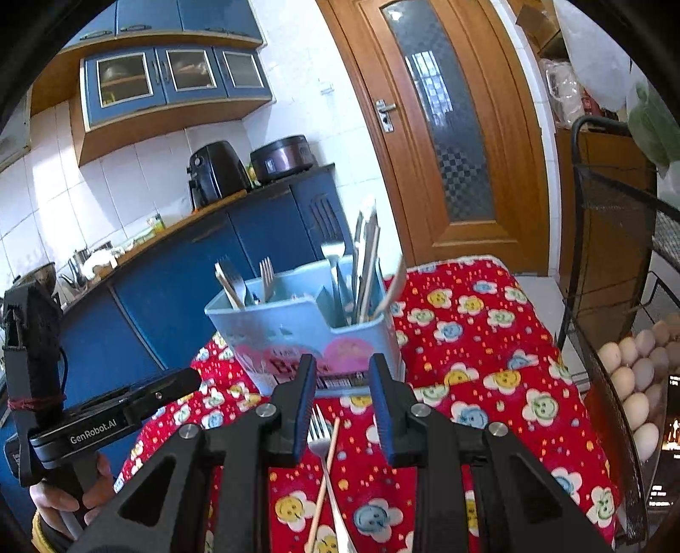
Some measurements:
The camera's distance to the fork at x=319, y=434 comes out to 23.6 centimeters.
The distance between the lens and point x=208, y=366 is 41.0 centimeters.
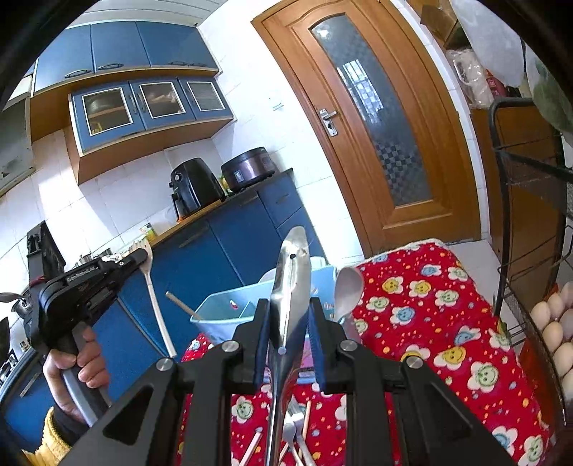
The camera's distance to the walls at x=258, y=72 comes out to 111.4 centimeters.
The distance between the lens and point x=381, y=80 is 87.0 centimeters.
